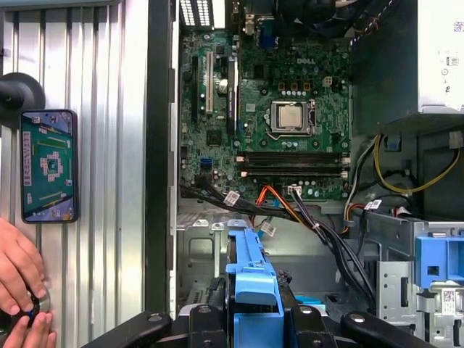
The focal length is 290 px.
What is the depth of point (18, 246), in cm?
39.6
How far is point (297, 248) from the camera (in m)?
0.43
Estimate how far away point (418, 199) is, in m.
0.42
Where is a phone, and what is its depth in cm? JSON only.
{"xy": [48, 130], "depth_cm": 41.2}
